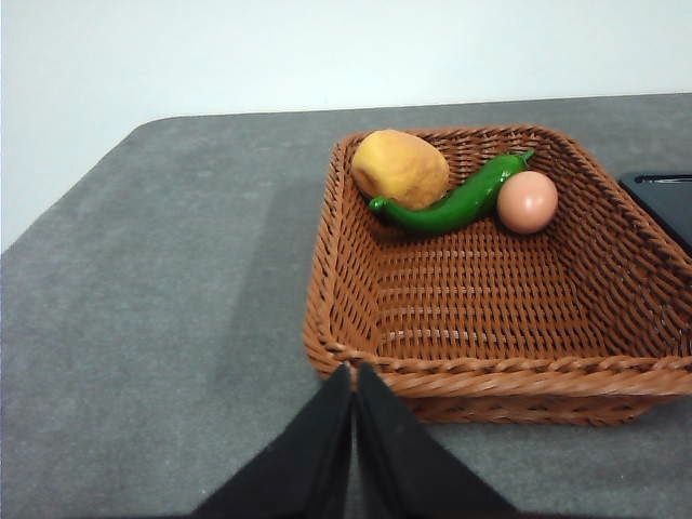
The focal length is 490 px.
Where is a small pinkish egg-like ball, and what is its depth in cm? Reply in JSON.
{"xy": [526, 201], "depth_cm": 35.7}
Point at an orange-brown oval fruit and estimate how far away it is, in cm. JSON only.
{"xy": [400, 168], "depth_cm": 34.8}
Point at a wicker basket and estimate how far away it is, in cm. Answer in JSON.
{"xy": [488, 369], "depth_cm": 19.6}
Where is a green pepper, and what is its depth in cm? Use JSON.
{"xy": [454, 201], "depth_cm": 37.9}
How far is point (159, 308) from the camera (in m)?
0.336
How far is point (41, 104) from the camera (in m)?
0.669
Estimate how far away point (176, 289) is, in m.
0.354
